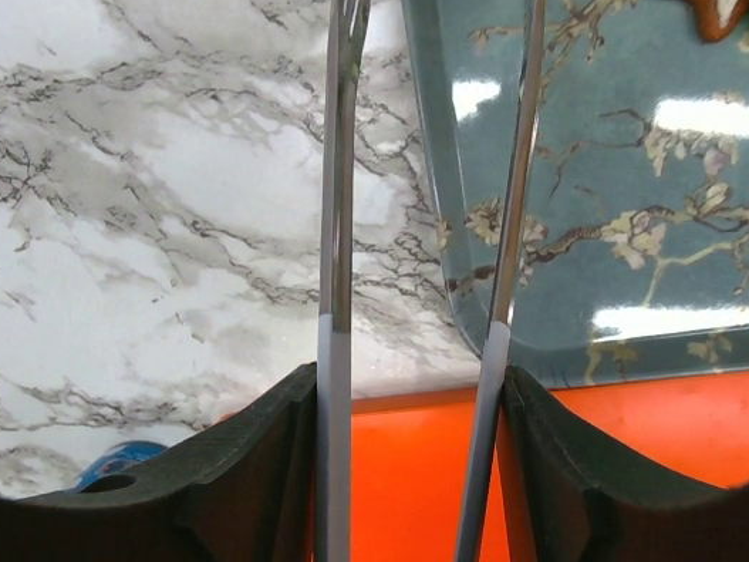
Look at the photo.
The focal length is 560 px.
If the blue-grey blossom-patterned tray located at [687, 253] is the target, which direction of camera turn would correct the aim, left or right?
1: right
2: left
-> 1: right
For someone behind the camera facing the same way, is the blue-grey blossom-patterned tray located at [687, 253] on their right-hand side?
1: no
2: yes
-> 2: yes
